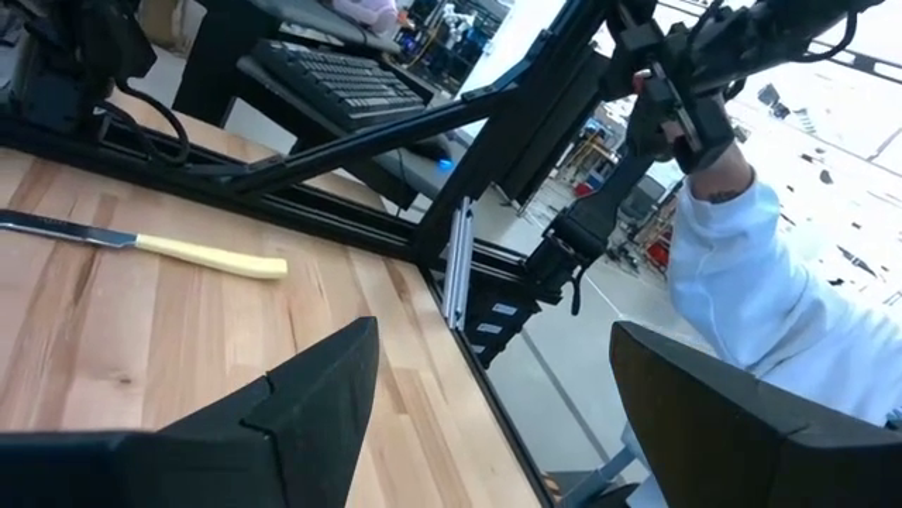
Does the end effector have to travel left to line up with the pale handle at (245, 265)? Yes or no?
yes

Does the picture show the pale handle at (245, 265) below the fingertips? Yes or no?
no

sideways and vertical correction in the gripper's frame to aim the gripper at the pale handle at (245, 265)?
17.9 cm to the left, 7.5 cm down

